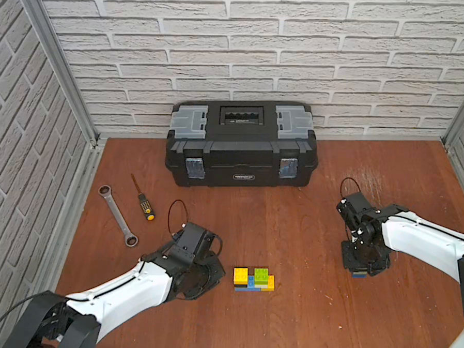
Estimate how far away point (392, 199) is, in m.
1.09
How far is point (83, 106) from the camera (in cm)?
116.0
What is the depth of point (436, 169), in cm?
116.0
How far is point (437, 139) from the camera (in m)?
1.26
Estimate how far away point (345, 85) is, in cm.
111.9
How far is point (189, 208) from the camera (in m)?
1.06
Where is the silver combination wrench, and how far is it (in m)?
(130, 240), 0.986 m
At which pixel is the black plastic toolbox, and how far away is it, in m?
(210, 144), 0.970 m
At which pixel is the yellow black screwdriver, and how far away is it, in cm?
(145, 207), 102.5 cm
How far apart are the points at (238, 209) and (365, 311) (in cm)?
41.7
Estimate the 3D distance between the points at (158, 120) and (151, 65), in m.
0.20
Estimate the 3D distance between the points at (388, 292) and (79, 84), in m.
1.03
